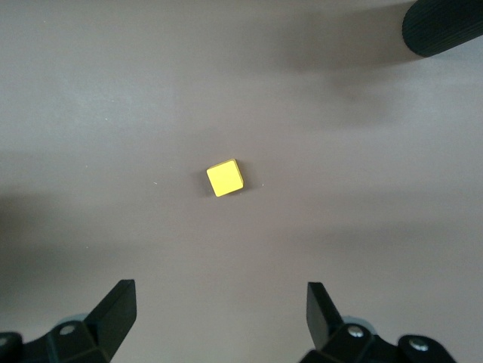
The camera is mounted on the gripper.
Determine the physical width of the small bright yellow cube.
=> about 5.1cm
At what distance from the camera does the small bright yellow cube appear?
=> about 48.7cm
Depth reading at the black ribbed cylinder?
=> about 41.5cm
